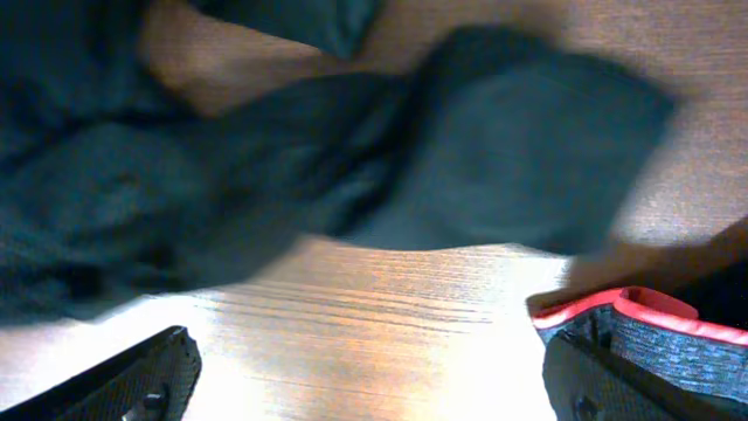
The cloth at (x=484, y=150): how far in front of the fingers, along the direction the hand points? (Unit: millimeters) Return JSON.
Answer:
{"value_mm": 183}
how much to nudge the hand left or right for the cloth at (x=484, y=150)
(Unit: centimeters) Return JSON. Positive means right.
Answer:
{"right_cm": 7.7}
